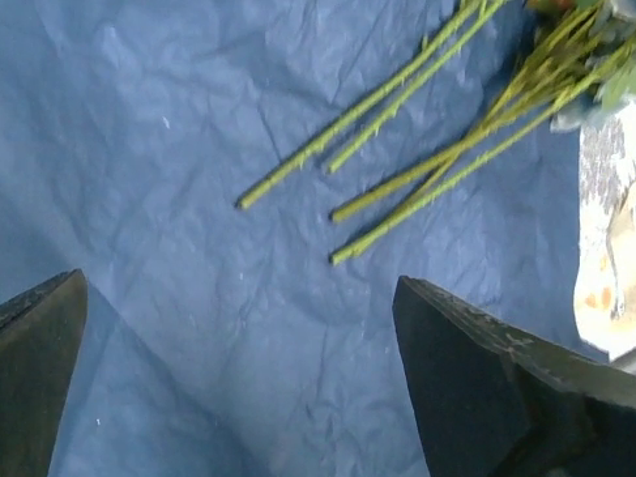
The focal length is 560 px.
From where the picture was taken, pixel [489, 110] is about 42.9 cm away.
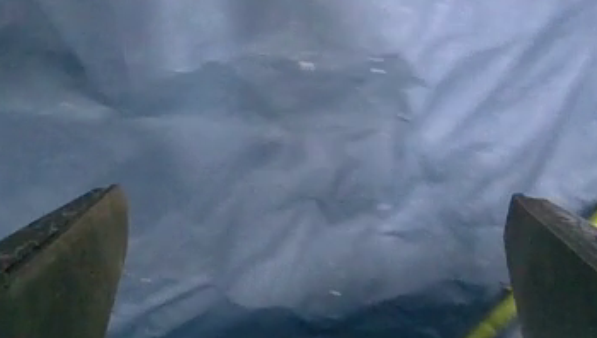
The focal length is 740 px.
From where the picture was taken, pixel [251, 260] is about 20.3 cm away.
